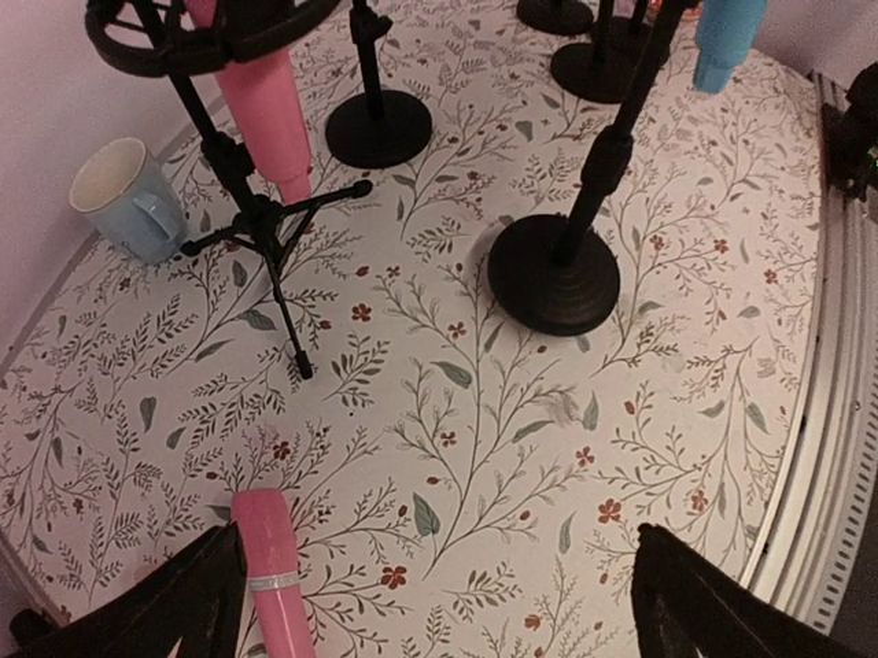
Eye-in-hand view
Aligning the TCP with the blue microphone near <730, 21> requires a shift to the right.
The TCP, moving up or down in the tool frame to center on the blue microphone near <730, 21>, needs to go 0.152 metres up.
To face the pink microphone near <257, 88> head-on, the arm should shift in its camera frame up.
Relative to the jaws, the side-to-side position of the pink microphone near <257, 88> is 0.076 metres left.
